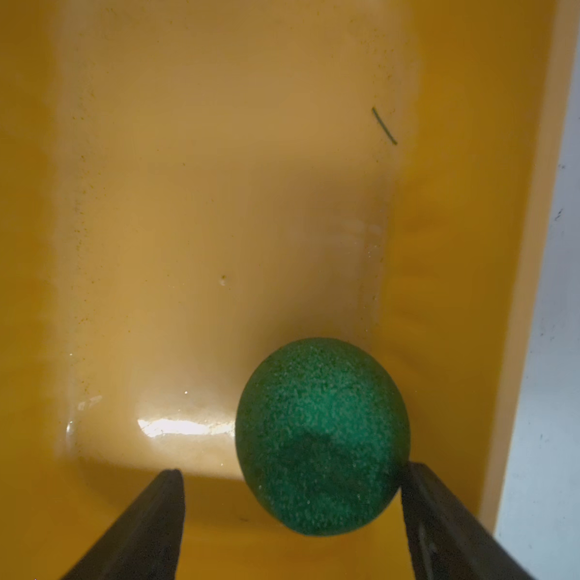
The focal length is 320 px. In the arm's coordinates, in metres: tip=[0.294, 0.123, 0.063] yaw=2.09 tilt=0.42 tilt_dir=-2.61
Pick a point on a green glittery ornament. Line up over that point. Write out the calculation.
Green glittery ornament: at (320, 419)
Going straight down, the gripper lands at: (276, 484)
Gap right in the image ≈ 0.011 m
Gap up in the image ≈ 0.020 m
Image right, in the arm's axes = (cos(yaw), sin(yaw)) = (cos(2.09), sin(2.09)) = (-0.496, 0.868)
Image up, in the arm's axes = (-sin(yaw), cos(yaw)) = (-0.868, -0.496)
Move = gap right × image right + gap up × image up = 0.011 × (-0.496, 0.868) + 0.020 × (-0.868, -0.496) = (-0.023, 0.000) m
Target = tip + move = (0.294, 0.123) + (-0.023, 0.000) = (0.271, 0.123) m
Distance to move = √((-0.023)² + 0.000²) = 0.023 m
Already lined up (within 0.02 m)? 0.023 ≥ 0.02, so no
